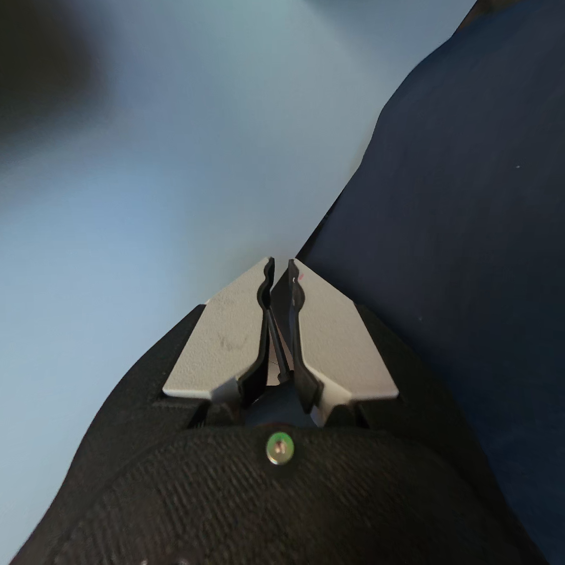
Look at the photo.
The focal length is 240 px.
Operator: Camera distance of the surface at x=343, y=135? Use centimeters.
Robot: Approximately 16.9 cm
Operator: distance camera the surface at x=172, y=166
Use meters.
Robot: Approximately 0.140 m
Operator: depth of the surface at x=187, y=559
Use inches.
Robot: Approximately 1.5 in
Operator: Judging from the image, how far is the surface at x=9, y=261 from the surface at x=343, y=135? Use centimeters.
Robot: Approximately 21.4 cm
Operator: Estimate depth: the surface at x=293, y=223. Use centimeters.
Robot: Approximately 17.2 cm
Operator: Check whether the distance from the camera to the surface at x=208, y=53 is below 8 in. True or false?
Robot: True
